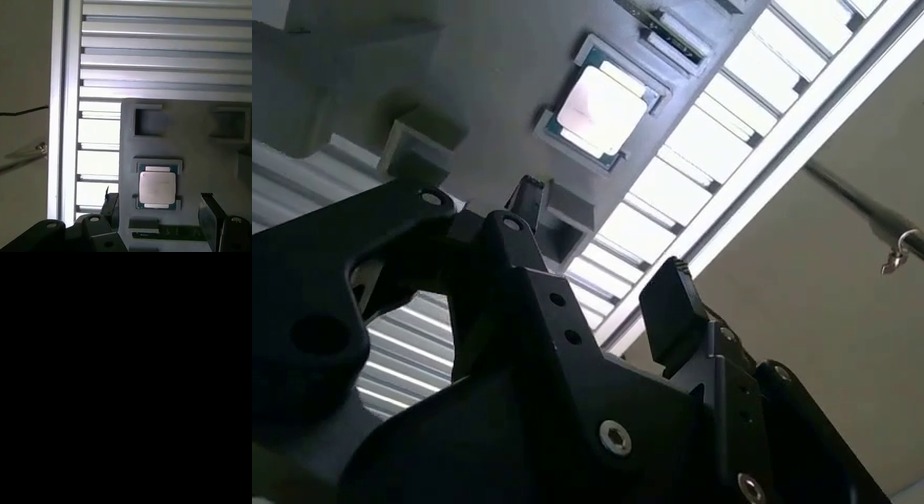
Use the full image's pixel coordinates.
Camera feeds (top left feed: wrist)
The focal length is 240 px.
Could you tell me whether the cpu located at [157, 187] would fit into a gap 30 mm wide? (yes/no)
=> No
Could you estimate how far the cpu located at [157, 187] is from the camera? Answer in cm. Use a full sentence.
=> The cpu located at [157, 187] sits 27.5 cm from the camera.
